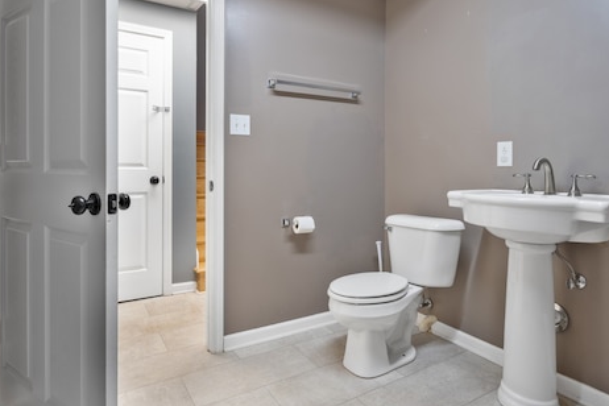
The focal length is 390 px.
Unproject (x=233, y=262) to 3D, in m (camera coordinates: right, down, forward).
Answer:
(-0.37, 0.32, 2.17)

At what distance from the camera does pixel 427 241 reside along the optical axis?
198 cm

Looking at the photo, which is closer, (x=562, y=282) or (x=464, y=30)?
(x=562, y=282)

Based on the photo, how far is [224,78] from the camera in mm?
2036

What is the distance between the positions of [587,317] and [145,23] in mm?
3181

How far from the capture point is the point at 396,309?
1785 millimetres

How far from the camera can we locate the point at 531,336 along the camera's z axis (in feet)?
4.86

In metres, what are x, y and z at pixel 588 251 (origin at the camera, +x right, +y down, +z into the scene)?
(1.18, 0.20, 1.54)

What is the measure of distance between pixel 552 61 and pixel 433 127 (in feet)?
2.36

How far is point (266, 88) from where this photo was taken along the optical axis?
2168 mm

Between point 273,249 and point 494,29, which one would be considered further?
point 273,249

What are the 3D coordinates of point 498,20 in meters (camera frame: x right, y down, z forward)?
(0.97, -0.91, 1.81)

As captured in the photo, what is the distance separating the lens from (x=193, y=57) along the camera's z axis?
2.99 meters

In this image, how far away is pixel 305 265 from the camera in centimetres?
237

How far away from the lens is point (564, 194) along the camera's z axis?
1.56 m

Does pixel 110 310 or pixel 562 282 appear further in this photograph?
pixel 562 282

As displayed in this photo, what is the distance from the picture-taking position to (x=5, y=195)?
59.5 inches

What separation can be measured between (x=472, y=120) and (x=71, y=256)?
1.85 metres

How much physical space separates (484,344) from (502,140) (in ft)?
3.47

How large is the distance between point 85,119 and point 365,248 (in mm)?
1843

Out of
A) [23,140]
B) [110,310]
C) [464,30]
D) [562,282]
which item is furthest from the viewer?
[464,30]

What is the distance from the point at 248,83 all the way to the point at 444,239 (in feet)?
4.38

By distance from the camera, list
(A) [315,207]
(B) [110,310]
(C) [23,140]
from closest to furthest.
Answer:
(B) [110,310] → (C) [23,140] → (A) [315,207]
